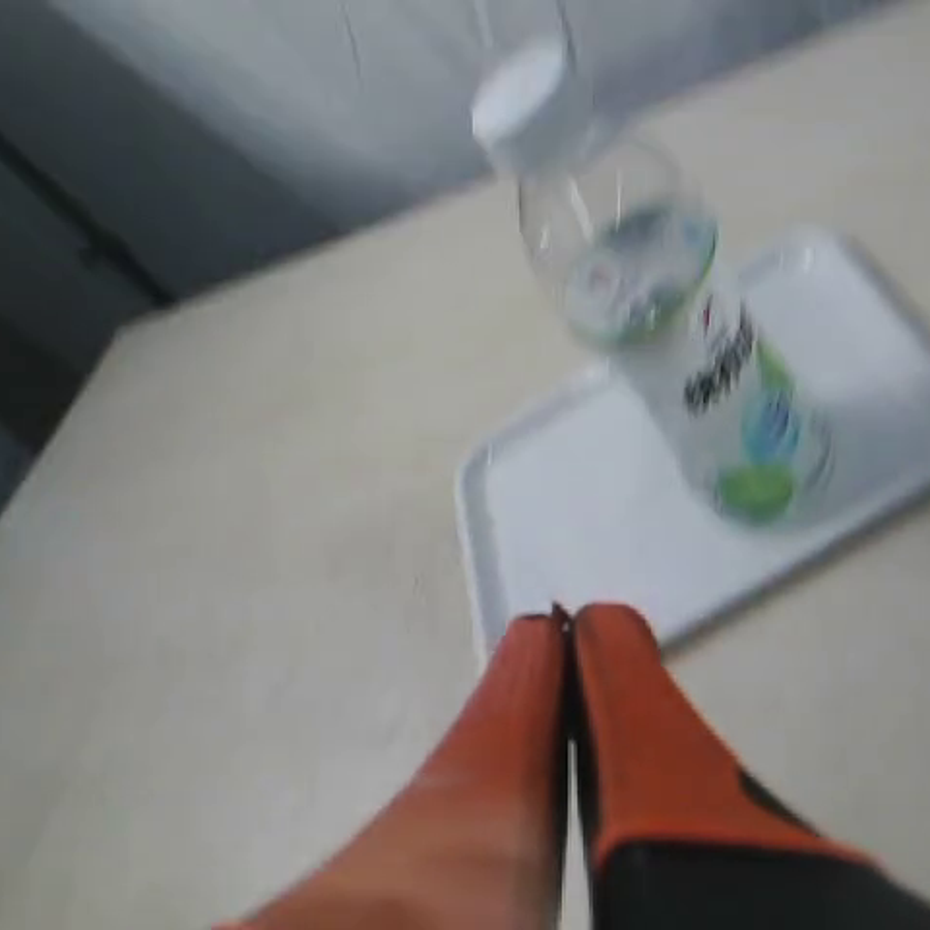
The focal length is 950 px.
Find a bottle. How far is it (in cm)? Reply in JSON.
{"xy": [620, 241], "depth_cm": 33.3}
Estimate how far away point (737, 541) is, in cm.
45.7
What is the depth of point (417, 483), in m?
0.627
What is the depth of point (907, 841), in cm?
33.9
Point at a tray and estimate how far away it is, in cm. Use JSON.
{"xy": [578, 512], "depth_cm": 52.8}
